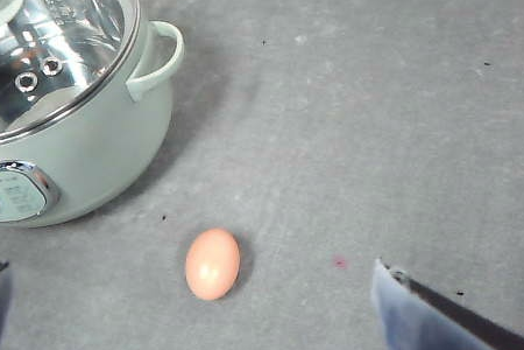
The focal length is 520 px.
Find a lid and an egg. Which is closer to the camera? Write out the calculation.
Lid: pixel (21, 33), depth ≈ 51.2 cm
Egg: pixel (212, 263), depth ≈ 40.3 cm
Compare the depths: 40.3 < 51.2
Answer: egg
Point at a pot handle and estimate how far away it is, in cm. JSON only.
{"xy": [142, 83], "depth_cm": 40.8}
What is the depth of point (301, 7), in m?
0.60
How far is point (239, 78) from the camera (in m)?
0.56
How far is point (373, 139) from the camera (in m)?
0.48
